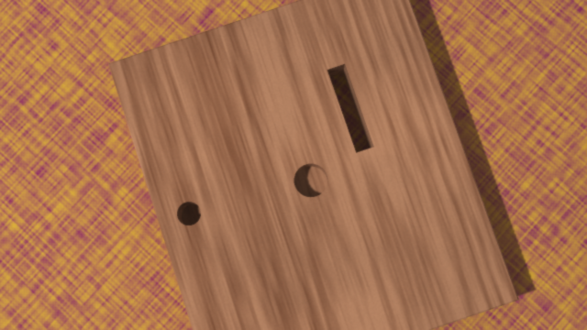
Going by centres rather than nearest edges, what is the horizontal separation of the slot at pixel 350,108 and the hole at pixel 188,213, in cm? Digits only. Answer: 7.3
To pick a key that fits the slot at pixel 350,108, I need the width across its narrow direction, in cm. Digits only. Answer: 0.7
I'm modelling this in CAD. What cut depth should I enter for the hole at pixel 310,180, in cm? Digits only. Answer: 0.9
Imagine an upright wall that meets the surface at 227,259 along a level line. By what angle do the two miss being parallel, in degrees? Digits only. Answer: 90
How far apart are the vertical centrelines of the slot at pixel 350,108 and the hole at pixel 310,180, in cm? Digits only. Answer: 3.1
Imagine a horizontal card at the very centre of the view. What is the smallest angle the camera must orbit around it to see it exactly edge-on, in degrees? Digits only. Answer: 83
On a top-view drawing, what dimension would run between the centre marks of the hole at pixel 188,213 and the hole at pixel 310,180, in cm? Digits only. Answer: 4.7
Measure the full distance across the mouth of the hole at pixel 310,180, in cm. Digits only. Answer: 1.3
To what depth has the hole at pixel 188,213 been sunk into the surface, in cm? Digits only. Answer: 1.2
